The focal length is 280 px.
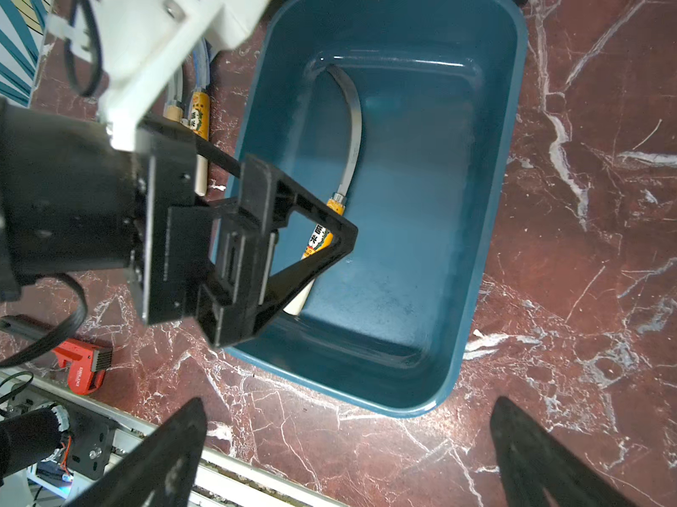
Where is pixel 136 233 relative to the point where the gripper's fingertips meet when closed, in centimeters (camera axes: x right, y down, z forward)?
(-8.3, -5.7, 1.9)

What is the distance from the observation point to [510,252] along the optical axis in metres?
0.286

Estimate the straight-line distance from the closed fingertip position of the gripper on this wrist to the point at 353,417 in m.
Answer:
0.251

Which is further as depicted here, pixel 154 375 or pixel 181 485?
pixel 154 375

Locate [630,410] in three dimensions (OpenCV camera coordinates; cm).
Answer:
(26.2, 13.2, 25.0)

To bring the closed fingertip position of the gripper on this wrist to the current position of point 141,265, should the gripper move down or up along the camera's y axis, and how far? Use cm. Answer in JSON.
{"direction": "up", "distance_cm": 4.5}

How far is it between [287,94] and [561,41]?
29.8 cm

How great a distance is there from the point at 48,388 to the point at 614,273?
0.733 m

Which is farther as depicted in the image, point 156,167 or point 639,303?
point 639,303

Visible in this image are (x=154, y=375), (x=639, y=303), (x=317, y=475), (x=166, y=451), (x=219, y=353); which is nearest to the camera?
(x=166, y=451)

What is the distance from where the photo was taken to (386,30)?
0.299 meters

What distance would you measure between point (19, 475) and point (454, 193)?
696mm

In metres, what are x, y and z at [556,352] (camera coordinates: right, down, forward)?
(0.209, 0.088, 0.269)

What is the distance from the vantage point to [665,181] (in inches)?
10.05

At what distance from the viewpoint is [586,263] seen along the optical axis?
268 mm

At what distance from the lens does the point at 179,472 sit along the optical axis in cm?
8.3

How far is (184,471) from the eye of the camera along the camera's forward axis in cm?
8.5

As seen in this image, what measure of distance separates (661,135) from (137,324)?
0.632 m

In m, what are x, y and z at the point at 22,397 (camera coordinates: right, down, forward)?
(-0.467, 0.199, 0.438)

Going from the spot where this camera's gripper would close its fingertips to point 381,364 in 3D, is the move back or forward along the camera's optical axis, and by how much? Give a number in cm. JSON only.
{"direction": "forward", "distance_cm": 20.3}

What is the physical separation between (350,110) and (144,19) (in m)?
0.252

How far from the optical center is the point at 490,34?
0.259m

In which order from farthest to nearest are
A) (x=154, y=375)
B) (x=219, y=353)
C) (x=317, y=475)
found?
1. (x=154, y=375)
2. (x=219, y=353)
3. (x=317, y=475)

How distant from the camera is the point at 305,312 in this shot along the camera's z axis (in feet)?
1.097

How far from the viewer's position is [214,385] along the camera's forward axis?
0.366 metres

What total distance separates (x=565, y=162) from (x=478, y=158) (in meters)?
0.084

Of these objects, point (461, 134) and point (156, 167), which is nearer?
point (156, 167)
